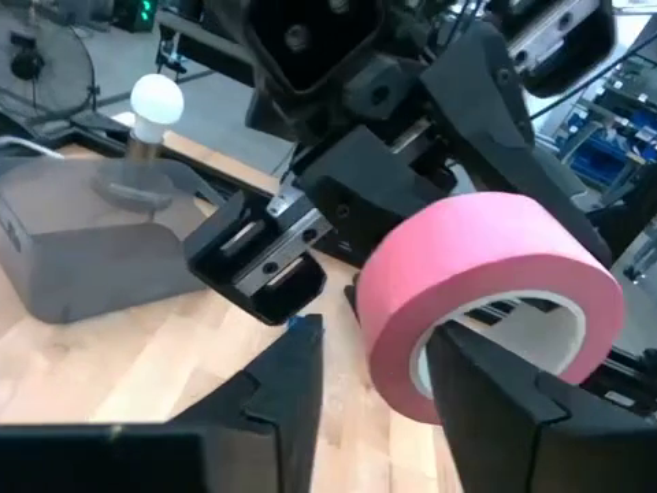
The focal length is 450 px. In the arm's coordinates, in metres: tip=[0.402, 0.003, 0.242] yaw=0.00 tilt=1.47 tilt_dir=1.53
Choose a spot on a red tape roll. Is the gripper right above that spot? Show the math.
Red tape roll: at (481, 251)
Going straight down, the gripper lands at: (371, 328)
Error right in the picture: about 0.014 m
Error up in the picture: about 0.001 m
Picture right, in the arm's axes = (cos(yaw), sin(yaw)) = (cos(0.00), sin(0.00)) = (1.000, 0.000)
Picture up, in the arm's axes = (-sin(yaw), cos(yaw)) = (0.000, 1.000)
Move = error right * picture right + error up * picture up = 0.014 * (1.000, 0.000) + 0.001 * (0.000, 1.000) = (0.014, 0.001) m
Target = tip + move = (0.402, 0.003) + (0.014, 0.001) = (0.416, 0.004) m
Distance to move = sqrt(0.014^2 + 0.001^2) = 0.014 m
Lined up (within 0.02 m)? 0.014 < 0.02, so yes
